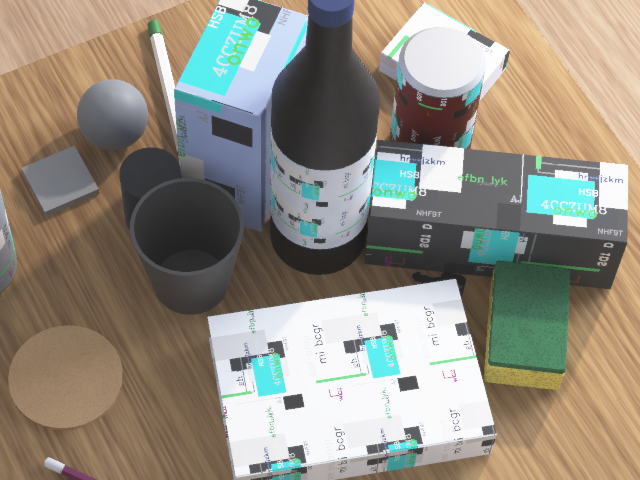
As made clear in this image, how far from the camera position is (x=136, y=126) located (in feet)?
4.46

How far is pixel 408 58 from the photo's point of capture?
4.258 feet

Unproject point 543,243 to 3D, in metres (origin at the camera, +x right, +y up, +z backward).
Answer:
(0.168, -0.003, -1.292)

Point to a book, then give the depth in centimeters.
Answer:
(350, 385), 125.4 centimeters

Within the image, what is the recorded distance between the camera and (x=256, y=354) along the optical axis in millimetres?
1265

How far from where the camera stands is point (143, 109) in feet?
4.48

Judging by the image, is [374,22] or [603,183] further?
[374,22]

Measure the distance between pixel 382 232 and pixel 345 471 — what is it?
0.606 ft

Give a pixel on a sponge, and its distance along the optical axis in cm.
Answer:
[527, 325], 128.4 cm

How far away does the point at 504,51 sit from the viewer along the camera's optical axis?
142.3 cm

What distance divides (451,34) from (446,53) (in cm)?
1.9

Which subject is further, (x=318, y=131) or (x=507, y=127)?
(x=507, y=127)

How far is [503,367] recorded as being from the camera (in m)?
1.27

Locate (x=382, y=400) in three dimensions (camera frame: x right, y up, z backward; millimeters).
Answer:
(45, -117, -1249)

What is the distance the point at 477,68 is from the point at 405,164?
9.1cm

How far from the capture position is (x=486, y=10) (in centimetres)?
147.8

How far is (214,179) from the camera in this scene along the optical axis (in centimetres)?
131.6

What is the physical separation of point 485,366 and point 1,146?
430 millimetres
